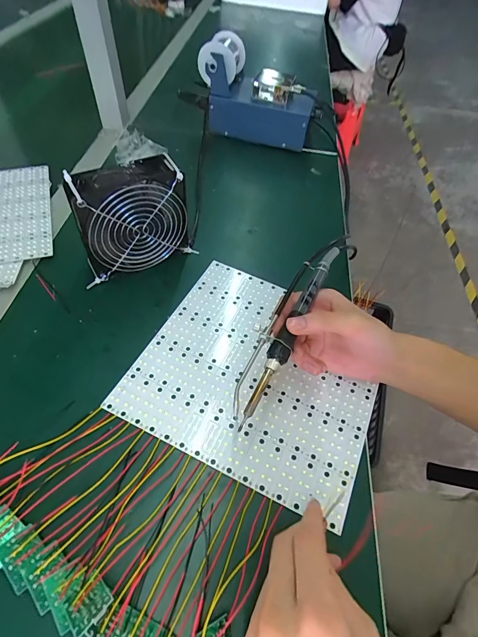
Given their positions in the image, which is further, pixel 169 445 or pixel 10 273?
pixel 10 273

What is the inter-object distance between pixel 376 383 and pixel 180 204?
293mm

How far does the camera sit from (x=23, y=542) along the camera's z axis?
0.848ft

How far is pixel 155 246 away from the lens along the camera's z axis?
16.75 inches

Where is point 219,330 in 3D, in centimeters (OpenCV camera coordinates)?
(-2.3, 1.4, 40.2)

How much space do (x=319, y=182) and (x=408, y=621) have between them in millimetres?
587

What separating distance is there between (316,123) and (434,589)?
0.73 m

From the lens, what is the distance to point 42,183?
1.779 ft

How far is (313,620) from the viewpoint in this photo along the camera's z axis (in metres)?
0.18

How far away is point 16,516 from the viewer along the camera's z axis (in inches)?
10.61

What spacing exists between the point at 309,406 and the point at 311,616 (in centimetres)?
18.8

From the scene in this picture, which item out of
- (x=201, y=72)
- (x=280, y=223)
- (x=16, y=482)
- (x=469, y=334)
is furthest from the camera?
(x=469, y=334)

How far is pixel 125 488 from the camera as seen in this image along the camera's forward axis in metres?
0.29

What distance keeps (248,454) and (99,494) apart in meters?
0.13

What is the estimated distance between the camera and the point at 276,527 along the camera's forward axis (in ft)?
0.95

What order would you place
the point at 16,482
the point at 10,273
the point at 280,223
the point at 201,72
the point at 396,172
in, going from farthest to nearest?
the point at 396,172 > the point at 201,72 > the point at 280,223 > the point at 10,273 > the point at 16,482

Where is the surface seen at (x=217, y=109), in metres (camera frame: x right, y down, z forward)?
(-0.038, -0.368, 0.621)

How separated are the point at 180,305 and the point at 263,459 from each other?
0.20m

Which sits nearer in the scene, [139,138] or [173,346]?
[173,346]

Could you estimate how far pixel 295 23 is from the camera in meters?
1.08

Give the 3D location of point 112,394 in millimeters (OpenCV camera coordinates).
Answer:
(-123, 74, 343)

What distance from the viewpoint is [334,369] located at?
373 mm

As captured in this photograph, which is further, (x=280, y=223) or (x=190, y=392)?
(x=280, y=223)
